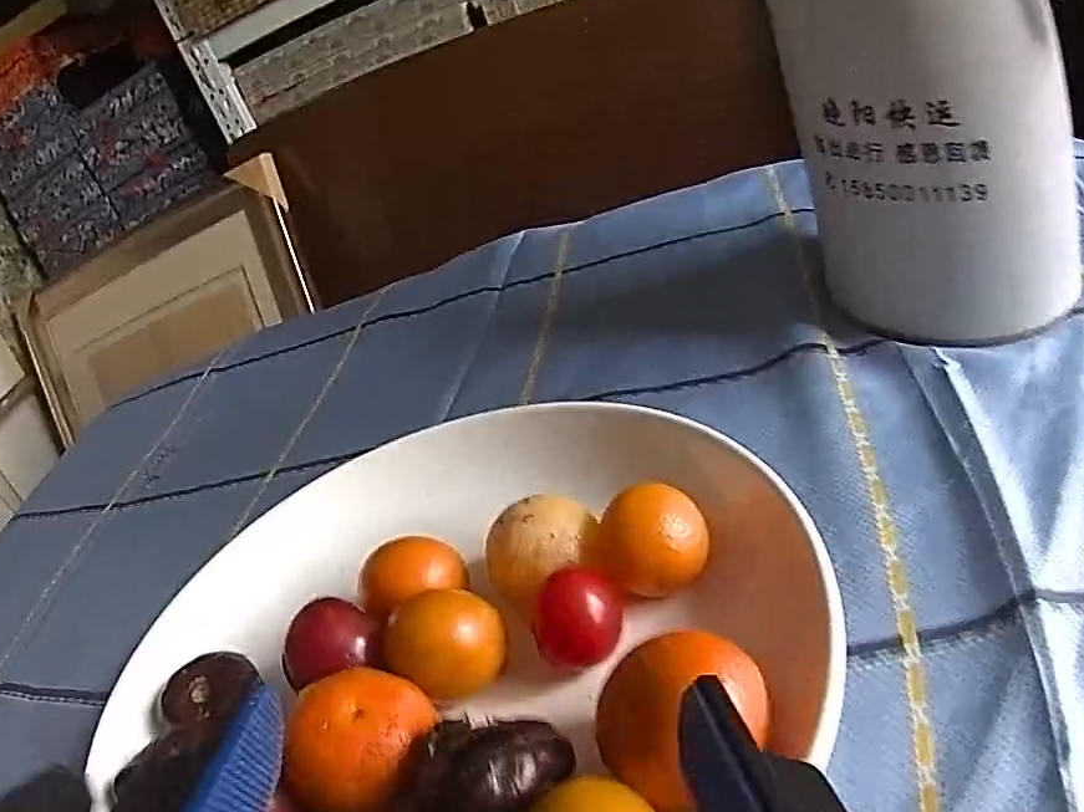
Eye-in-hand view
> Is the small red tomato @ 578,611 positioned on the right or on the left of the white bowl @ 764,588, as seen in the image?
left
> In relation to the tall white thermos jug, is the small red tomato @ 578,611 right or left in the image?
left
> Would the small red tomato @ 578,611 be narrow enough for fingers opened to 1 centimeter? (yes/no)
no
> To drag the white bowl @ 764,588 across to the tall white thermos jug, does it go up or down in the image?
up
